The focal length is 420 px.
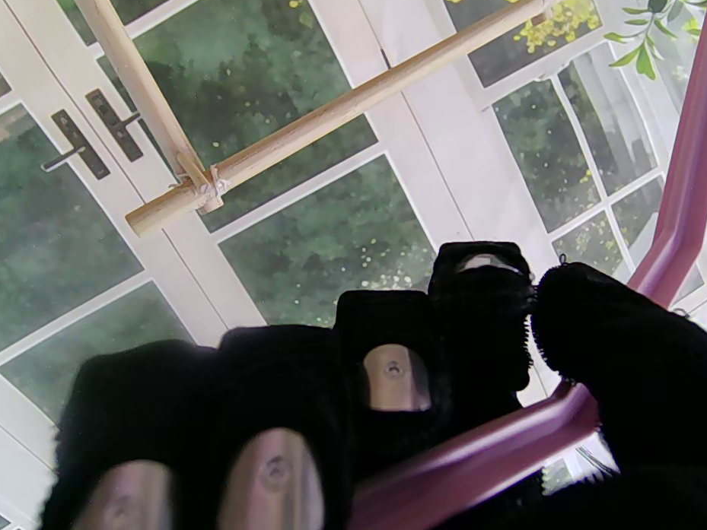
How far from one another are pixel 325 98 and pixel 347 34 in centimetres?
7.1

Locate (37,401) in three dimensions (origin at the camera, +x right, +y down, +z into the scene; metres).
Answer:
(-0.378, 0.164, 0.523)

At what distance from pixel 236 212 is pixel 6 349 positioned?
309mm

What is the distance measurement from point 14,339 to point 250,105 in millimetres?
383

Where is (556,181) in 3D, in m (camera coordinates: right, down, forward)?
(0.263, -0.108, 0.520)

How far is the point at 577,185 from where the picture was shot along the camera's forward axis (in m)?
0.523

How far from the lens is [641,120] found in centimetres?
51.4

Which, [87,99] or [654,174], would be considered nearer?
[87,99]

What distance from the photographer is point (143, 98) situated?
0.238 m

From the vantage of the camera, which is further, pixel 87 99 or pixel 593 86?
pixel 593 86

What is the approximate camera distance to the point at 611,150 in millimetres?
518

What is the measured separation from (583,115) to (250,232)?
437 mm

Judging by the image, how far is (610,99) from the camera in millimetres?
505

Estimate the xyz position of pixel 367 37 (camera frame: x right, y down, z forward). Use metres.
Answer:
(0.016, -0.250, 0.455)

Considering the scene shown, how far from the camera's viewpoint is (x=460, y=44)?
277 millimetres

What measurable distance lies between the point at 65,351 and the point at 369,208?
15.62 inches

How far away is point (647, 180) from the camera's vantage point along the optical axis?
0.532 meters

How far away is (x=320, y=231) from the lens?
0.502 m

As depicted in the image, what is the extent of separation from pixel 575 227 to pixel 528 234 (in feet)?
0.225

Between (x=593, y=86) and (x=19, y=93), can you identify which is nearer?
(x=19, y=93)

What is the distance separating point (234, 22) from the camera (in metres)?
0.438
